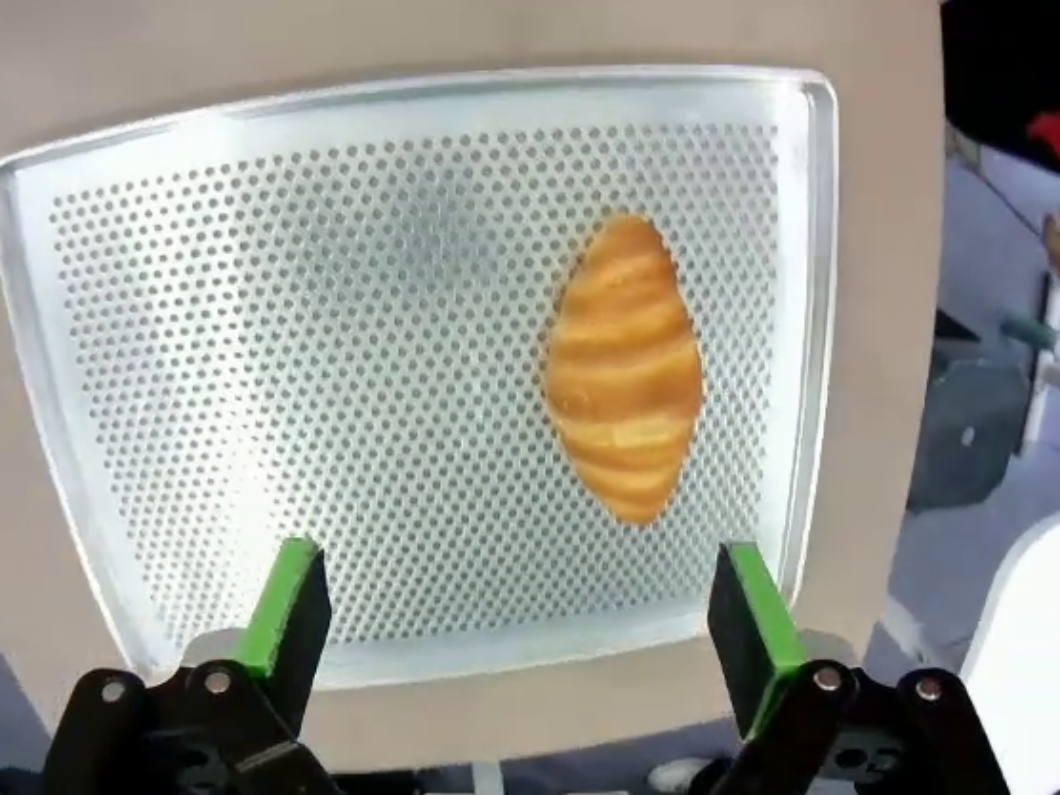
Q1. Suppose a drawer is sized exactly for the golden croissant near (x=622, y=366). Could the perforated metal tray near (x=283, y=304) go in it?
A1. no

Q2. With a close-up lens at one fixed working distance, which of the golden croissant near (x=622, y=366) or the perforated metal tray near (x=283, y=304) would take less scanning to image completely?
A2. the golden croissant

